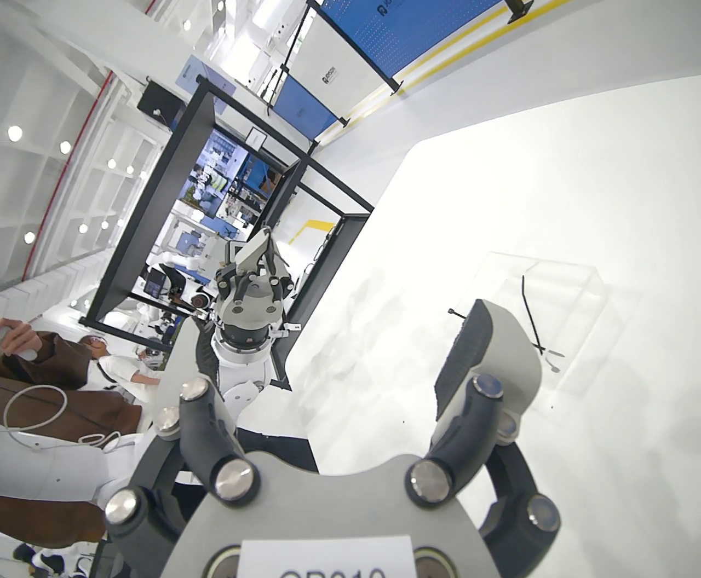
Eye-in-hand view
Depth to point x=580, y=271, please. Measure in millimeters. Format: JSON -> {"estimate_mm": 222}
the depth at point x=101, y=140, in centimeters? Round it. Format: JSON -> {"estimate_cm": 305}
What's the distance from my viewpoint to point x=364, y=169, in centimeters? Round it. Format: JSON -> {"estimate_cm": 213}
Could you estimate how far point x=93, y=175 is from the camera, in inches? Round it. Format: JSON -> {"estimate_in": 132}
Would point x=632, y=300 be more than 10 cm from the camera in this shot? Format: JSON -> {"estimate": true}
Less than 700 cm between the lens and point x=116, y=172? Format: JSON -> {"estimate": true}
